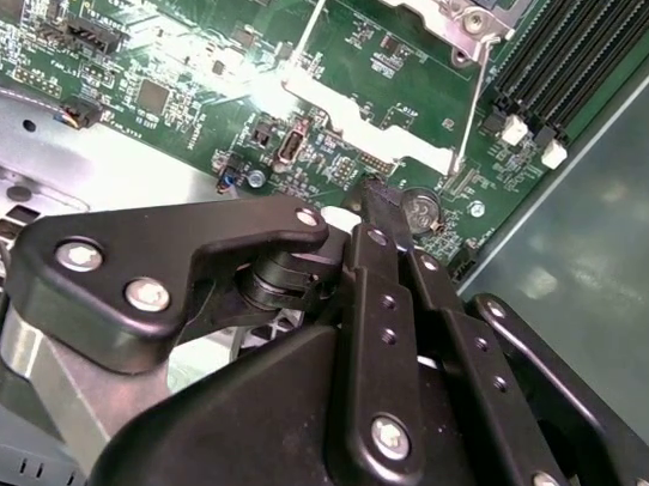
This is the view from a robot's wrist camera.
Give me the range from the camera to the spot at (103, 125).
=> 20.1cm
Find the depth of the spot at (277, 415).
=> 6.8cm
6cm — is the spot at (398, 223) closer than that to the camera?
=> no
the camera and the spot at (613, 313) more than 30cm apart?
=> no
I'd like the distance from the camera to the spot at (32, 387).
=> 7.8cm
